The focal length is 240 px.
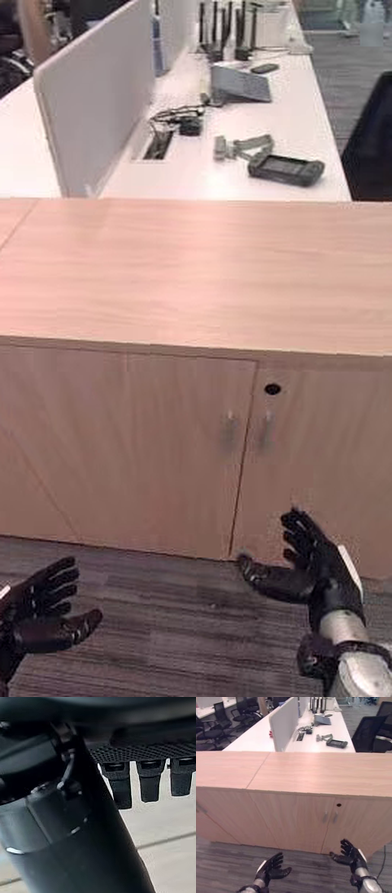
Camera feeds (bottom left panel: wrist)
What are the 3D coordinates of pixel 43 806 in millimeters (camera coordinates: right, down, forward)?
(-11, 2, 52)

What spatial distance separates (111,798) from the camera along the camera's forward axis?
0.212ft

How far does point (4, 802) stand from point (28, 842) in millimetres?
11

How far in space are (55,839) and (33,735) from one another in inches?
0.91

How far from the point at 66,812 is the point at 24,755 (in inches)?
0.61

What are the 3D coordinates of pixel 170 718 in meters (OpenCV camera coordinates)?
(0.016, -0.017, 0.055)

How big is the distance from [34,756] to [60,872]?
0.03 m

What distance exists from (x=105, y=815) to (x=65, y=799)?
0.037 feet

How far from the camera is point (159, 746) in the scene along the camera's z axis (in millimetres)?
71

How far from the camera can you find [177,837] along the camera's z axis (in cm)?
42.1

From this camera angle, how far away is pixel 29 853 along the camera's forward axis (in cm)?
5.6

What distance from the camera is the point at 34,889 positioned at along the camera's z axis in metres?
0.06

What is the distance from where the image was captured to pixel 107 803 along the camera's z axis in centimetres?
6.2

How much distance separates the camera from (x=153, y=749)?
0.239 feet

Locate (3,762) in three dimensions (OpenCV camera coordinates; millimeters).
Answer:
(-21, -7, 57)

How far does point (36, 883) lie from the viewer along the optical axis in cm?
6.0

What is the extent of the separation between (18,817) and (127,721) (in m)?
0.03

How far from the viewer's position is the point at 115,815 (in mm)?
64
